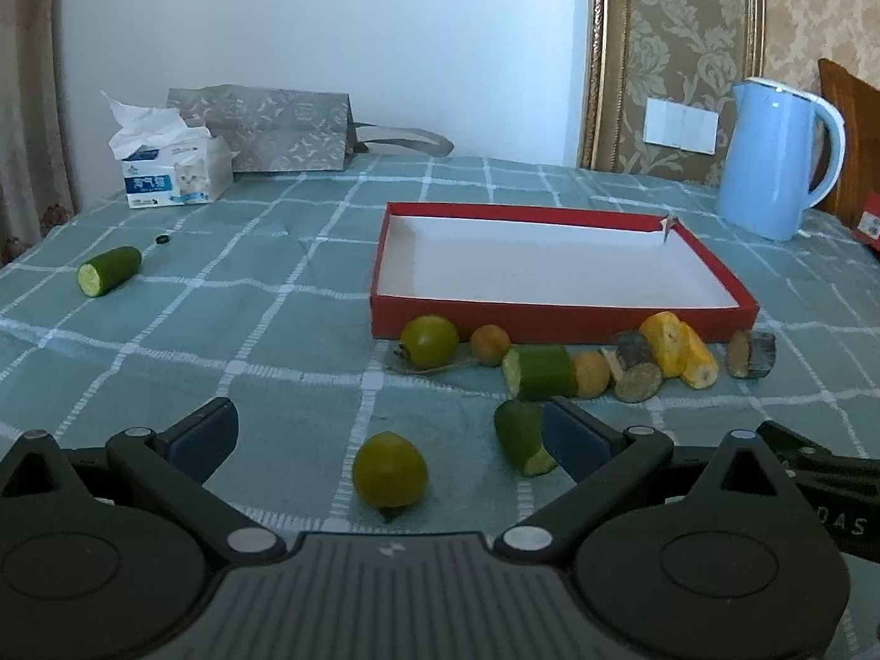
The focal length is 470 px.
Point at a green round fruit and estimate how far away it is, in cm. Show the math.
Position in the image: (428, 340)
Edge pixels: (400, 342), (457, 342)
Size in pixels = 457 - 400 = 57 px
Physical size: about 3.5 cm
Depth = focal length * physical size / size in pixels = 470 * 3.5 / 57 = 28.9 cm
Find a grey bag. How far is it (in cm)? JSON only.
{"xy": [278, 130], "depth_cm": 65.3}
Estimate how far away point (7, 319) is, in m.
0.322
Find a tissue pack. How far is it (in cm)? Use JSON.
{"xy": [194, 172], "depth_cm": 54.6}
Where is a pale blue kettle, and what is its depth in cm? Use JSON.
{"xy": [764, 195], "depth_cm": 51.8}
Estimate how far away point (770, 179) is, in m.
0.506
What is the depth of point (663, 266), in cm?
41.9
